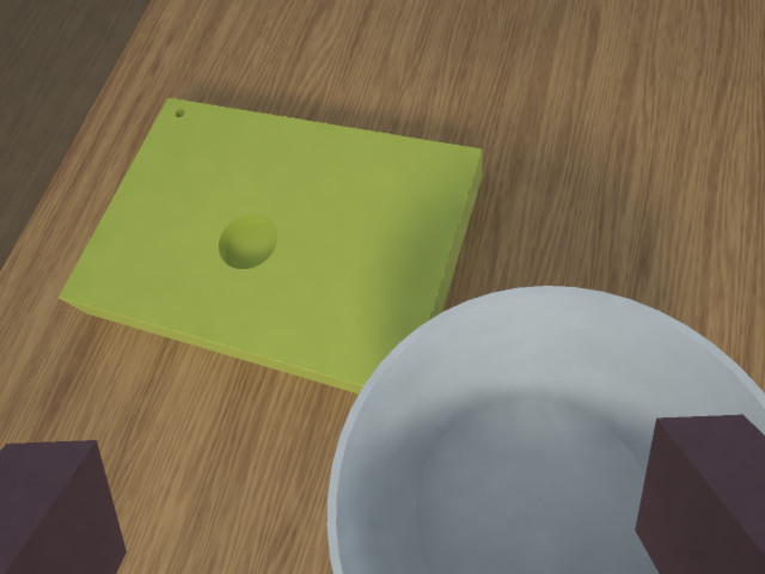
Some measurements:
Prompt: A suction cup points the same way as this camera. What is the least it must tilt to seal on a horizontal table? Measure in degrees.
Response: 25

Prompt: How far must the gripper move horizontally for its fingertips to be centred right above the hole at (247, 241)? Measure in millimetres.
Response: 183

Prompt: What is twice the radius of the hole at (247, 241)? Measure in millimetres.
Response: 35

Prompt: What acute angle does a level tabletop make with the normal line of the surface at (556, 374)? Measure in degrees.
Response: 12

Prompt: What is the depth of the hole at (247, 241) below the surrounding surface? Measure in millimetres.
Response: 12

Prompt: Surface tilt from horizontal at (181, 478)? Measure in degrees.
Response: 0

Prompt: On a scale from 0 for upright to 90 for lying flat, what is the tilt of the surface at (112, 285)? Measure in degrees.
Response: 90

